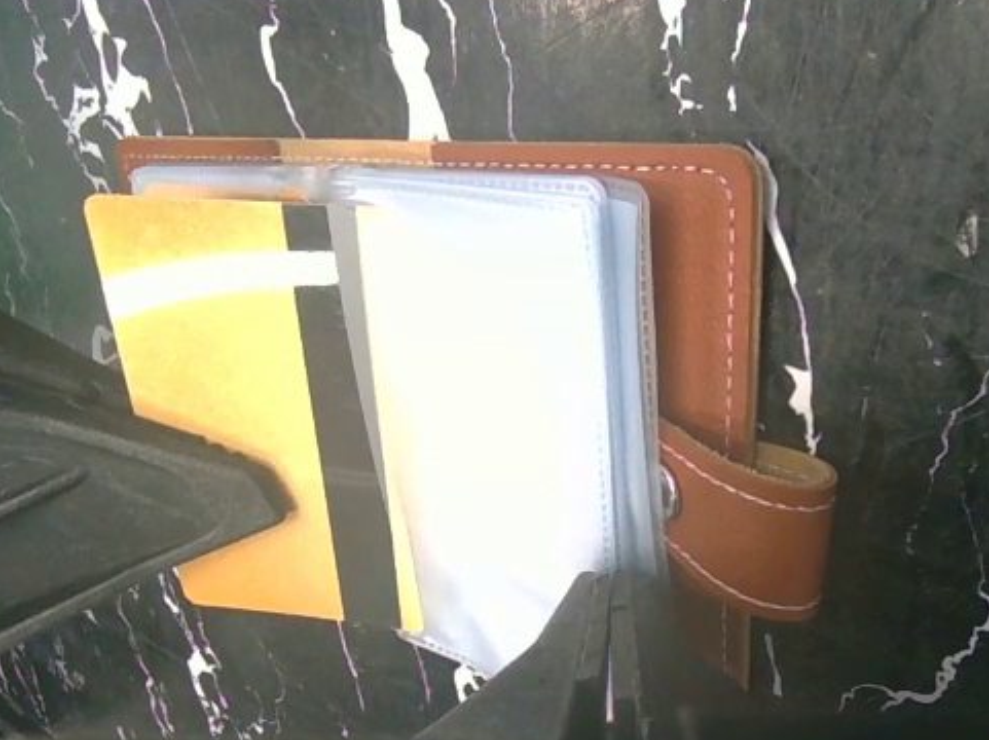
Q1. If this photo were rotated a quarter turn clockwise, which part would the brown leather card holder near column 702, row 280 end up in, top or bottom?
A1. Bottom.

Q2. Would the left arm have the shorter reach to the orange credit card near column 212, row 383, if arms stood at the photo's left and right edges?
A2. Yes.

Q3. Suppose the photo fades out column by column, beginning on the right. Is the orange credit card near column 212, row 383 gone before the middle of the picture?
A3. No.

